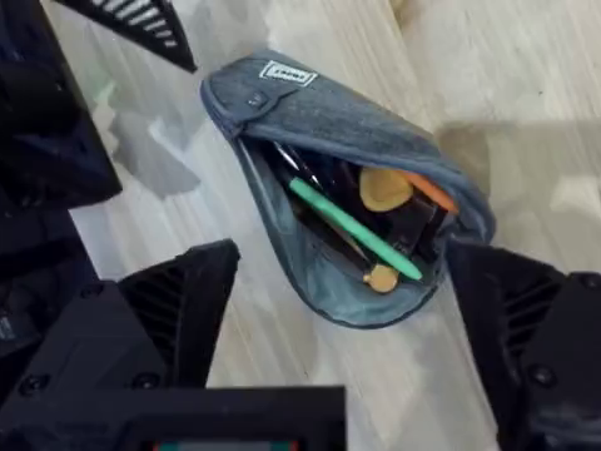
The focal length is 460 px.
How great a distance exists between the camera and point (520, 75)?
309mm

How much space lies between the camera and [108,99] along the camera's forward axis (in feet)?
1.415

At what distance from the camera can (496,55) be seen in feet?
1.023

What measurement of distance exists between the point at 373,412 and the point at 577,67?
1.046ft

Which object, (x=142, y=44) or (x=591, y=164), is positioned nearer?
(x=142, y=44)

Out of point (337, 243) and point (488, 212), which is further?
point (337, 243)

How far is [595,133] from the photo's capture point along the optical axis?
0.983 feet

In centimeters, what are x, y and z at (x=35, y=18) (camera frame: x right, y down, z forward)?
(-23.6, -18.6, 42.7)

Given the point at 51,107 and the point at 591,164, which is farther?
the point at 51,107

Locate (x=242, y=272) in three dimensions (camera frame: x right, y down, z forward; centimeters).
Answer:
(-5.2, 4.2, 42.0)

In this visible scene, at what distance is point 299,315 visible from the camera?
40.9 centimetres

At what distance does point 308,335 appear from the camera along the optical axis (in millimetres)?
410

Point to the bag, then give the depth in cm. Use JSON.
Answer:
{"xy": [339, 188], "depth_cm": 33.6}

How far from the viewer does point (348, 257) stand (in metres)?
0.340

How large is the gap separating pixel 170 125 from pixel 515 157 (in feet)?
0.946

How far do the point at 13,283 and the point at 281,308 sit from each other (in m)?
1.739

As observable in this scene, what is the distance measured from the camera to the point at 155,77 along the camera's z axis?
1.344ft

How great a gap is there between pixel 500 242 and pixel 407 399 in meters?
0.158
